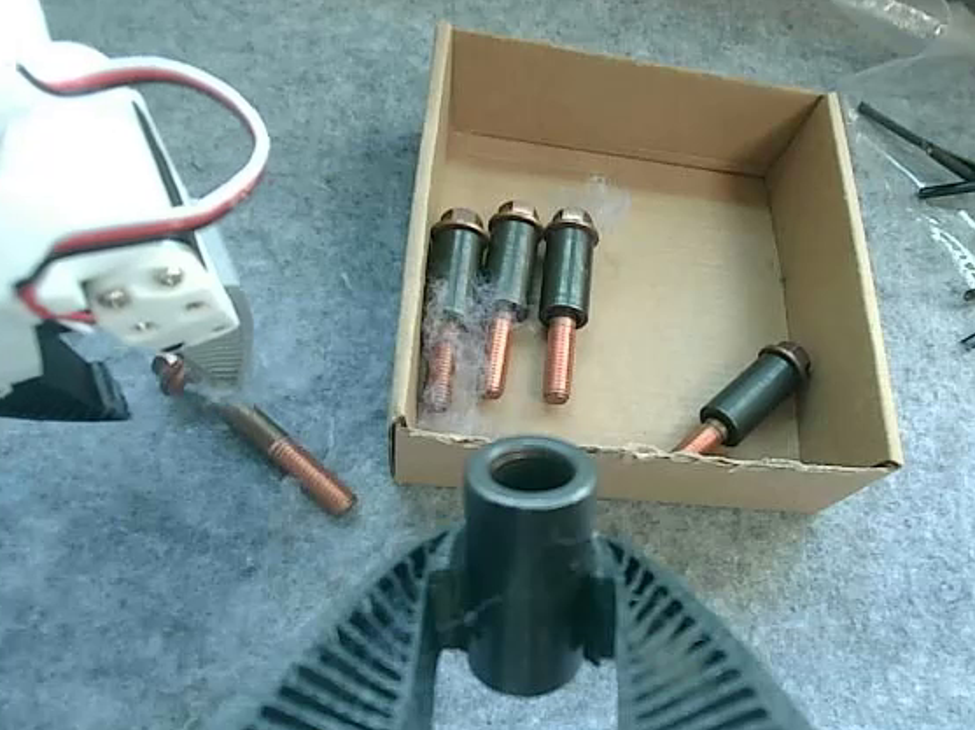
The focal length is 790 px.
Operator: How wide is the cardboard box seen at <736, 252>, so I know how far to open the claw? Give it in millimetres. Reply in plain English.
Robot: It's about 152 mm across.
